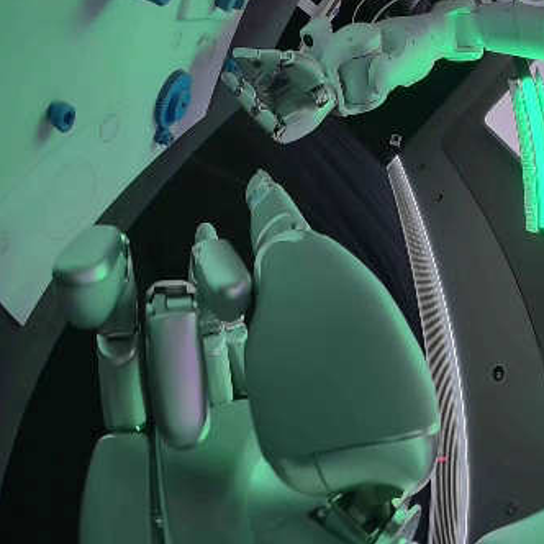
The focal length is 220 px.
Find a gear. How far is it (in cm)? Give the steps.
Location: (172, 97)
Edges: (160, 127), (186, 74)
Span in pixels = √((186 − 160)² + (127 − 74)²) = 59 px
Real span ≈ 5.9 cm
Distance from the camera = focal length × real span / span in pixels = 220 × 5.9 / 59 = 22.0 cm
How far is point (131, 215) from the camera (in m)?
0.31
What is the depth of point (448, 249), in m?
1.48
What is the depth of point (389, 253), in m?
1.52
